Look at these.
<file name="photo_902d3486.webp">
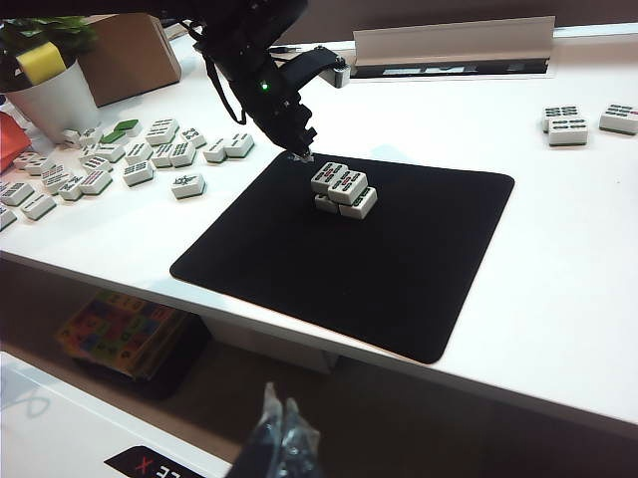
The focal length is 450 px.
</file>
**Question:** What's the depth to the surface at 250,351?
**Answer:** about 136.1 cm

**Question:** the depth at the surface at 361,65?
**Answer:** about 92.9 cm

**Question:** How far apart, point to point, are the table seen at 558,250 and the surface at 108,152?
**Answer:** about 76.7 cm

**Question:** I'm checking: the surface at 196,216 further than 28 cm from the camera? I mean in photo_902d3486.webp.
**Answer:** yes

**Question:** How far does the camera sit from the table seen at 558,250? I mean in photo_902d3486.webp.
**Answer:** about 47.0 cm

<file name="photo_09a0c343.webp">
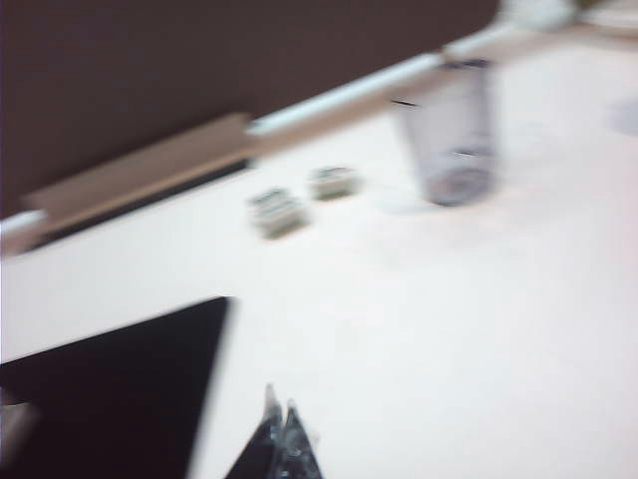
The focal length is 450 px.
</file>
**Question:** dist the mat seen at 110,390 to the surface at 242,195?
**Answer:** about 28.8 cm

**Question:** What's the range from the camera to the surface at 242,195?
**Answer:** about 57.3 cm

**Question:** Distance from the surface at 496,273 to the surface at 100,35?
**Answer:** about 63.0 cm

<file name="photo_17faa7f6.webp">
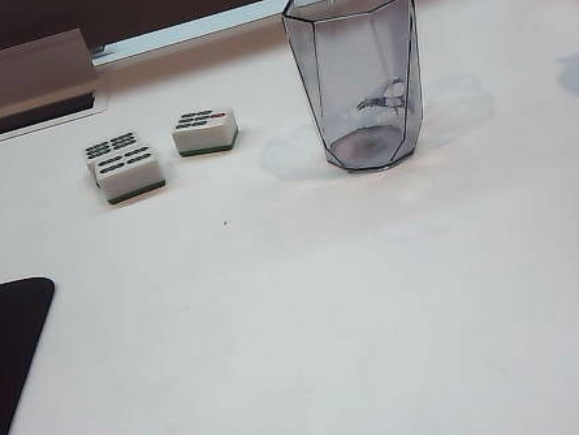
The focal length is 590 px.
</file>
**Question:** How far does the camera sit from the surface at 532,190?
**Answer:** about 33.3 cm

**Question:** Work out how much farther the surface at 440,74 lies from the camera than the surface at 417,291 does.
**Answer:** about 19.9 cm

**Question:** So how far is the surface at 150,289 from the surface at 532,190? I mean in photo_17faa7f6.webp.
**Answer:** about 22.2 cm

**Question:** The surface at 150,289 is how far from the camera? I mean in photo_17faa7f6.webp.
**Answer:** about 33.5 cm

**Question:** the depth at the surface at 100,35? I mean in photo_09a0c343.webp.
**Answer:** about 64.5 cm

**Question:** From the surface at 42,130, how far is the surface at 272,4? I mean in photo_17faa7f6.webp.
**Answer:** about 33.3 cm

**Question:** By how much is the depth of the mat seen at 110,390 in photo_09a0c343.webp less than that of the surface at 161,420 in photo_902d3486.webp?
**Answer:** 91.3 cm

